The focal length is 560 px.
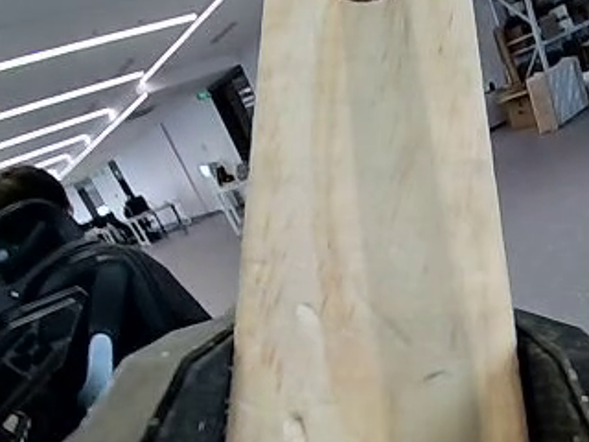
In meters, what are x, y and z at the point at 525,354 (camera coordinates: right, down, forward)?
(0.033, 0.019, 0.076)

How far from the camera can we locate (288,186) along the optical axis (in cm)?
9.6

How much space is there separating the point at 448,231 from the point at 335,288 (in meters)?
0.020

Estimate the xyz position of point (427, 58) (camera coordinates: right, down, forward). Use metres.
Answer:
(0.024, -0.029, 0.103)

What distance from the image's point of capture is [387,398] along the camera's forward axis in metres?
0.076

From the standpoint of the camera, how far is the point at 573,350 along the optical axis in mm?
69

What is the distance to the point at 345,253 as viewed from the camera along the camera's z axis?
88 mm

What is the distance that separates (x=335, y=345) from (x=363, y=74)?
0.164ft

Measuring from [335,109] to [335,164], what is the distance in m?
0.011

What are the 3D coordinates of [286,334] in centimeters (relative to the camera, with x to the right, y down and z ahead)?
(-0.1, 1.7, 8.3)

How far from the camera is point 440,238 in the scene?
0.086m

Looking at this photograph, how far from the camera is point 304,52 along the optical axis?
0.108 m

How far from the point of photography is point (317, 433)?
7.6 centimetres

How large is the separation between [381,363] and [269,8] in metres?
0.072

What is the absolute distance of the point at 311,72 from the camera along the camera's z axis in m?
0.106

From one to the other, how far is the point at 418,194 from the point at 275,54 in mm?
39

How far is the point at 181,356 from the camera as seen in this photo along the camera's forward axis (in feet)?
0.251
